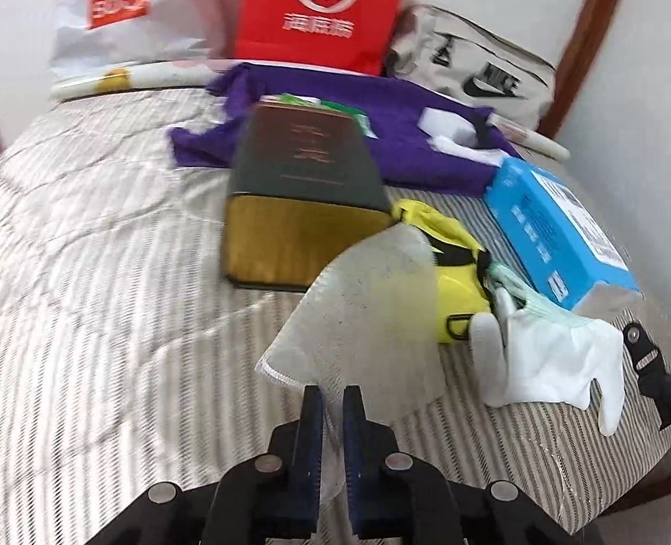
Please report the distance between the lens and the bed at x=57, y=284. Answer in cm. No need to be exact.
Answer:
About 15 centimetres
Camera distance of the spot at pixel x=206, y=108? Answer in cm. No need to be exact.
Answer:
About 33 centimetres
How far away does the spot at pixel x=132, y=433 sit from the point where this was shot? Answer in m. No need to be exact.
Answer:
About 0.12 metres
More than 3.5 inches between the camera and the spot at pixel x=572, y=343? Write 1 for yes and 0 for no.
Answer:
1
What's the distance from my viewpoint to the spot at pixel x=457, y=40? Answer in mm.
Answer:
About 443 millimetres
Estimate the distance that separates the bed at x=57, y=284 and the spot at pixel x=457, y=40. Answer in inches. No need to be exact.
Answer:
About 24 inches
